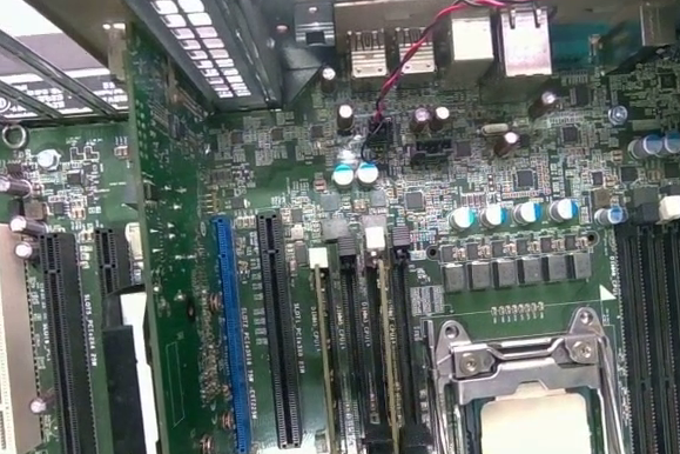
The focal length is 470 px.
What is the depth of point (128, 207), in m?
0.18
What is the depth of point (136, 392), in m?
0.12
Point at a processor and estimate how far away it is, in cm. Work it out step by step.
Position in the image: (536, 436)
Endpoints: (481, 440), (589, 435)
Size in pixels = sqrt((589 - 481)^2 + (440 - 435)^2) = 108 px
Physical size ≈ 4.4 cm
Depth = focal length * physical size / size in pixels = 470 * 4.4 / 108 = 19.1 cm
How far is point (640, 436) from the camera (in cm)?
19.1
